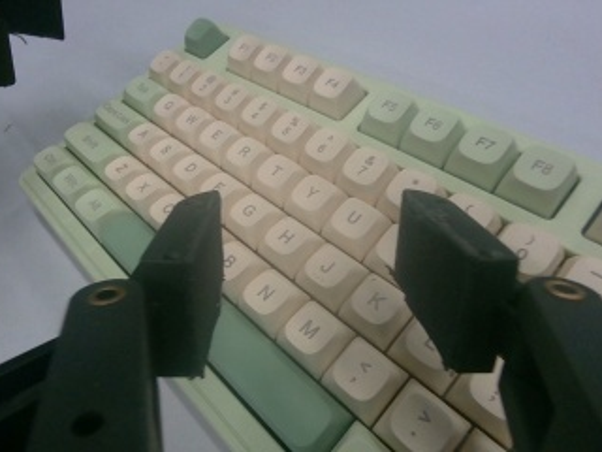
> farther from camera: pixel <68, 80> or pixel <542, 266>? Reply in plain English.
Seen from the camera, of pixel <68, 80> and pixel <542, 266> the further one is pixel <68, 80>.
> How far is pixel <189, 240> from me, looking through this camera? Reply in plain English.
Along the camera's viewing axis, pixel <189, 240> is 7.4 cm out.
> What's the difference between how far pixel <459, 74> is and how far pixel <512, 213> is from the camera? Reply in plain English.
Pixel <459, 74> sits deeper in the scene than pixel <512, 213>, by 8.7 cm.
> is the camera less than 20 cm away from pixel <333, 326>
Yes.
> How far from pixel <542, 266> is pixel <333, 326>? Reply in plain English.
The distance separating pixel <333, 326> and pixel <542, 266> is roughly 6.0 cm.
